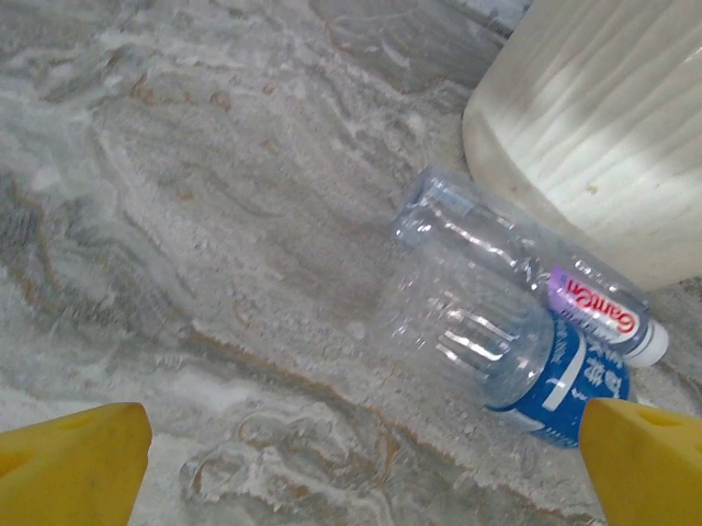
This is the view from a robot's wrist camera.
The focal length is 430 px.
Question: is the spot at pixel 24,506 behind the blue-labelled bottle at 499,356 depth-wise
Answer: nope

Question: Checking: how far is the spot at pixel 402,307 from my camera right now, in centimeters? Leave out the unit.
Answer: 25.3

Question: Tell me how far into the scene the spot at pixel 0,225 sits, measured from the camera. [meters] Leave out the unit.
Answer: 0.198

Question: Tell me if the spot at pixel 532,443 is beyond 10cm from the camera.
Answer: yep

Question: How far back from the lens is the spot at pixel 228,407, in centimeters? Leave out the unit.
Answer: 20.0

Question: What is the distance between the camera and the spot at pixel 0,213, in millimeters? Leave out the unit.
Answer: 200

